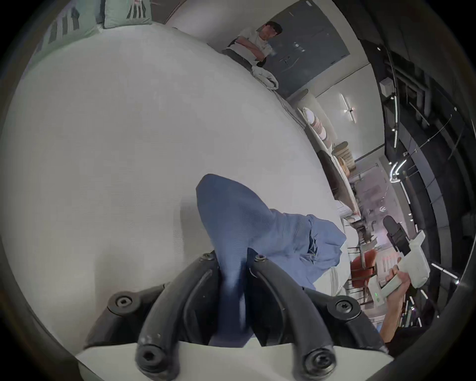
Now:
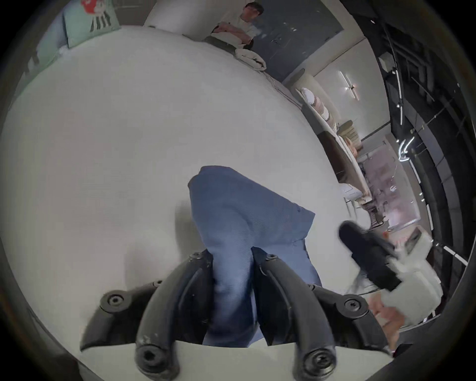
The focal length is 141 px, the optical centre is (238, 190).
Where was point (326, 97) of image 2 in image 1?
[325, 118]
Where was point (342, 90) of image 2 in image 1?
[341, 112]
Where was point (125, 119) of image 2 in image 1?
[191, 112]
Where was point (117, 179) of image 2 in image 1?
[194, 158]
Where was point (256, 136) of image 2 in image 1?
[277, 148]
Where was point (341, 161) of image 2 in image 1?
[335, 179]
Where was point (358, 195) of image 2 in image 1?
[348, 213]
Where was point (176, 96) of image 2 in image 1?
[223, 104]
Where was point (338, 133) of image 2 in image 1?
[332, 153]
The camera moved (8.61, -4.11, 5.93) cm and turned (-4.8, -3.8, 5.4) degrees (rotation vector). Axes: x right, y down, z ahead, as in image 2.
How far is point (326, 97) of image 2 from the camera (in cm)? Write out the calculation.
In image 1: (325, 118)
Lens distortion: too large to triangulate
Estimated depth ≈ 227.2 cm
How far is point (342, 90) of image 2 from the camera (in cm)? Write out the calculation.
In image 1: (341, 112)
Lens distortion: too large to triangulate
Estimated depth ≈ 214.7 cm
